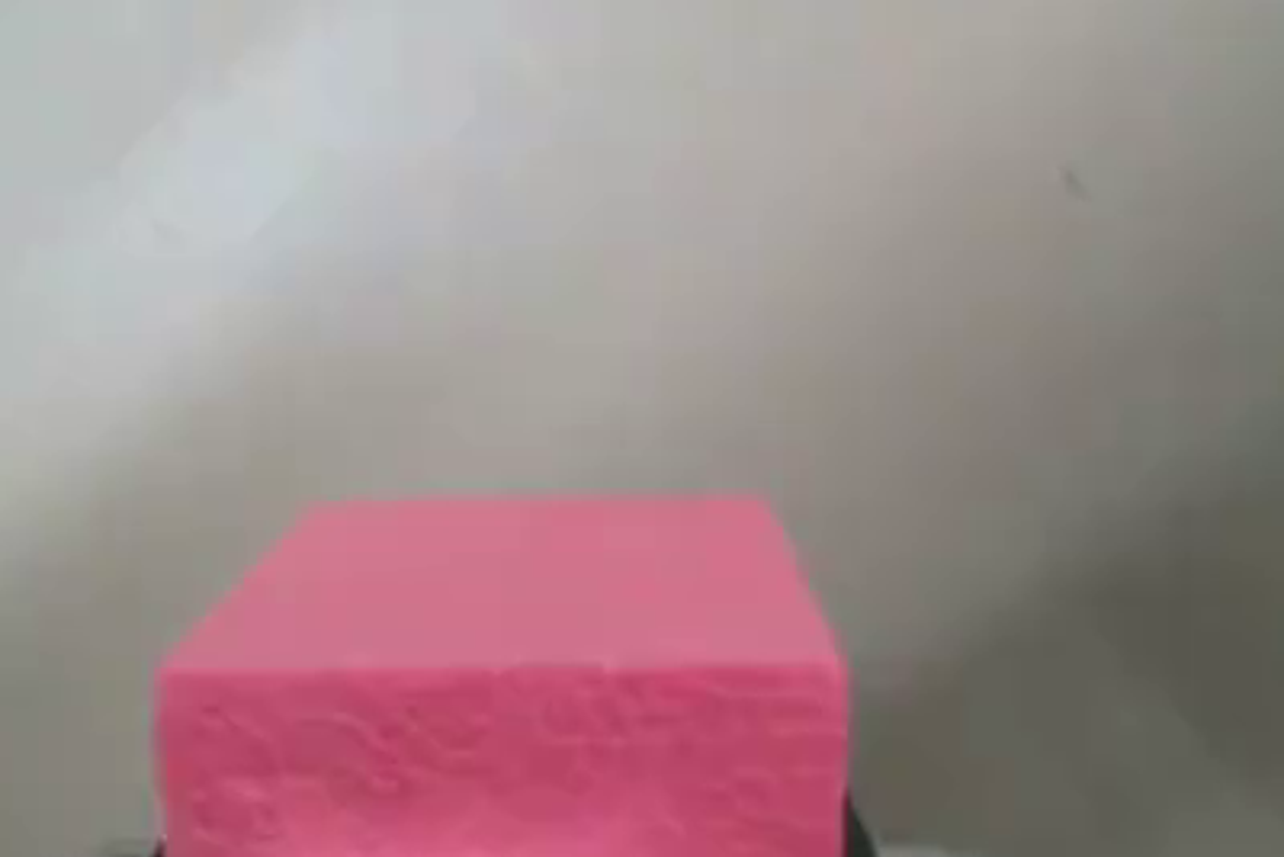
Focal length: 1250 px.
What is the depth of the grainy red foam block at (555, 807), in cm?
10.9
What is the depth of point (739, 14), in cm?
33.6
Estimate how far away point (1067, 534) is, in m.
0.34
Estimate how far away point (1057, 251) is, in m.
0.33
